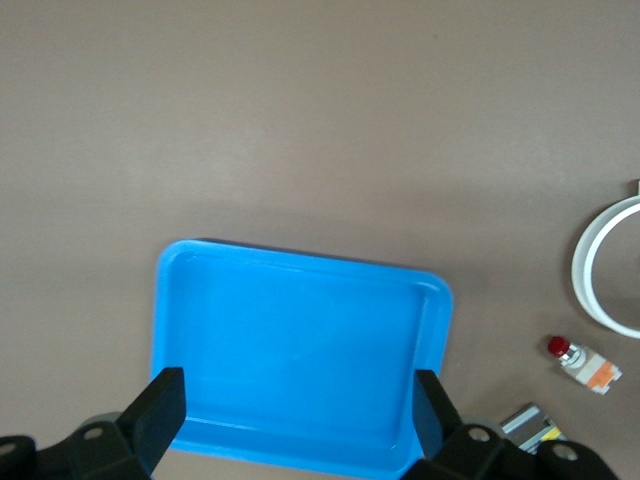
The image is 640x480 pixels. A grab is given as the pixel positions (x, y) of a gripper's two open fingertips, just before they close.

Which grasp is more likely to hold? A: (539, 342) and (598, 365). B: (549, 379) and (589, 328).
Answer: B

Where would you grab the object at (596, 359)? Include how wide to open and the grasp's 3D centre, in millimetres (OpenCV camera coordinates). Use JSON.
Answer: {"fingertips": [[562, 378], [594, 341]], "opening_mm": 58, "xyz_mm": [306, 139, 460]}

